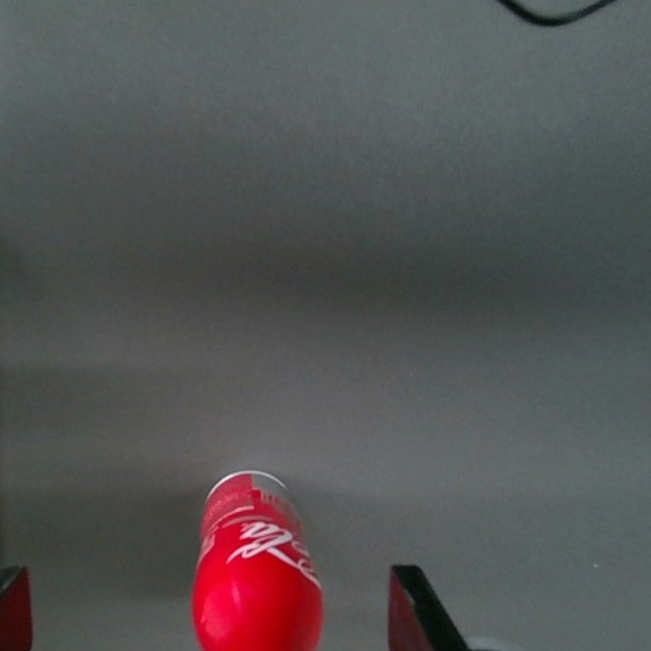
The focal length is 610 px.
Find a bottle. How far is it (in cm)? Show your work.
Pixel: (256, 594)
Opposite edges: (193, 609), (321, 609)
Size in the image = 321 - 193 = 128 px
Real size ~ 4.8 cm
Distance = focal length * real size / size in the image = 610 * 4.8 / 128 = 22.9 cm
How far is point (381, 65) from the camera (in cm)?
32.6
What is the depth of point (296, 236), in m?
0.331
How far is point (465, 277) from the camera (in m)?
0.336
